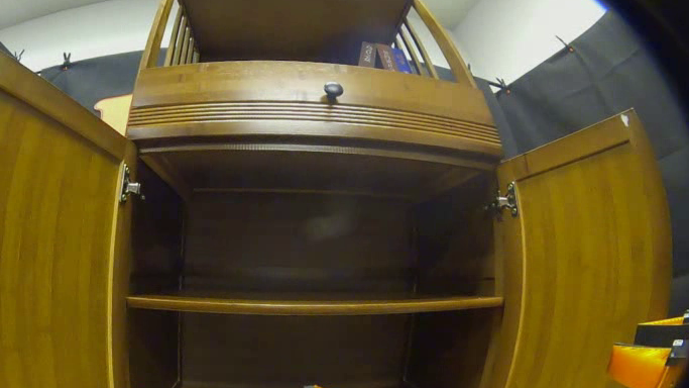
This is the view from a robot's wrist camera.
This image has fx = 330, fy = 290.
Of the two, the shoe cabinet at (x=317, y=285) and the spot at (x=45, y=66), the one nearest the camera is the shoe cabinet at (x=317, y=285).
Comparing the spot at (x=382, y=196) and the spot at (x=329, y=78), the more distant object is the spot at (x=382, y=196).
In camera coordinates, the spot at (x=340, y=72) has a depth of four hundred sixty-six millimetres.
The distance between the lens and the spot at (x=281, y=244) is six hundred eighty-six millimetres.
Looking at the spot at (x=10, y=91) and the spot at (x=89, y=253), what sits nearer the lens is the spot at (x=10, y=91).
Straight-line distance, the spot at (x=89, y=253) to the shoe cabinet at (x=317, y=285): five hundred seventeen millimetres.
